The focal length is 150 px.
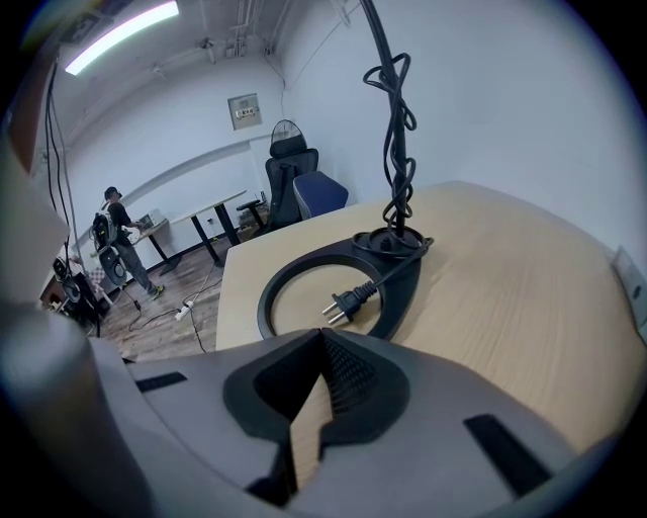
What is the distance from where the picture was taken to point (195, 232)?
7.533 ft

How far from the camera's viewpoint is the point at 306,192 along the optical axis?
0.78 meters

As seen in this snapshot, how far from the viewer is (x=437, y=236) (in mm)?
230

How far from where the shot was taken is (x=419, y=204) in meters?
0.36

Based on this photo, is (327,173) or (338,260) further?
(327,173)

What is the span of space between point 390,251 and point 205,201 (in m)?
3.14

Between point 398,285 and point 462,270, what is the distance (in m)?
0.11

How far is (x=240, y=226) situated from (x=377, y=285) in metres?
2.93

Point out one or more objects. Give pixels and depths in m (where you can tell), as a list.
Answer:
- plug (344, 301): 0.139 m
- cord (392, 153)

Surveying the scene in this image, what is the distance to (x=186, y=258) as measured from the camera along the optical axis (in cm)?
216.1

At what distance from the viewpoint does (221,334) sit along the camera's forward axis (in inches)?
5.52

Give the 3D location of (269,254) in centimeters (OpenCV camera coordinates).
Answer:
(-9.8, -0.4, 26.4)

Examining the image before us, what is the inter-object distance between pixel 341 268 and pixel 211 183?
120.68 inches

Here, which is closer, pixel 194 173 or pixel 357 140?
pixel 357 140

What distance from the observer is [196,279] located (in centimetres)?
159.3

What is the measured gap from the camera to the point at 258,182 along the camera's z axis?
2511 millimetres

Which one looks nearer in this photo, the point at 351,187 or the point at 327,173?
the point at 351,187

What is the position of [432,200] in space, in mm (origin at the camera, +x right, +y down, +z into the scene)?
(312, -161, 376)
